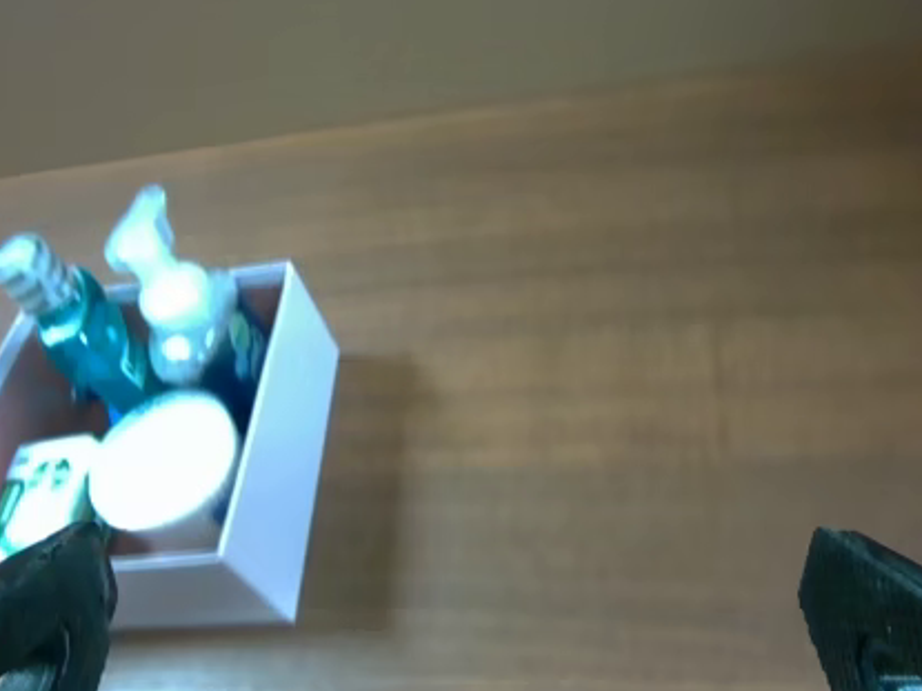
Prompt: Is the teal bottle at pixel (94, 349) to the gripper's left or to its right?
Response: Going by the photo, left.

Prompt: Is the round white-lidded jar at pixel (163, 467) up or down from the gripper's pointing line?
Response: It's down.

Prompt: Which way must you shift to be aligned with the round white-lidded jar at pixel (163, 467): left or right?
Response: The round white-lidded jar at pixel (163, 467)? left.

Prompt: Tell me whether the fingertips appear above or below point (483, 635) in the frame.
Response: In the frame, the fingertips are above point (483, 635).

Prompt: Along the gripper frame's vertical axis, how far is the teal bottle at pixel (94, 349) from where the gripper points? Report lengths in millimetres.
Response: Move the gripper 120mm down.

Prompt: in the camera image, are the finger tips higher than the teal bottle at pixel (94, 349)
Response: No.

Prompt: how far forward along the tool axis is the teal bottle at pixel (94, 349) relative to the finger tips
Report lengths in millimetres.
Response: Roughly 274mm ahead of the tips.

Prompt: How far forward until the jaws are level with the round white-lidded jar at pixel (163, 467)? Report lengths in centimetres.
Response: Around 23.7cm to go.

